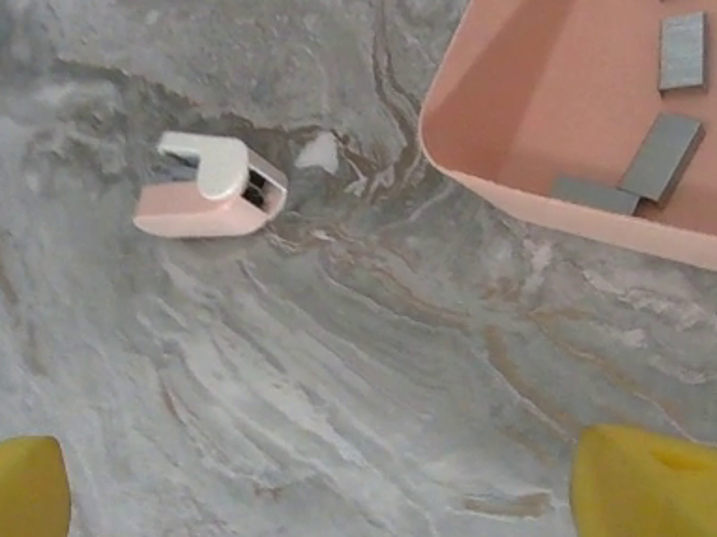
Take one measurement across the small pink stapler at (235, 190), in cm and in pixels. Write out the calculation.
Real size ≈ 5.4 cm
Endpoints: (157, 183), (284, 195)
Size in pixels = √((284 − 157)² + (195 − 183)²) = 128 px
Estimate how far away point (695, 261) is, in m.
0.186
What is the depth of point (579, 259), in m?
0.214
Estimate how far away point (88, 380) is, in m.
0.312
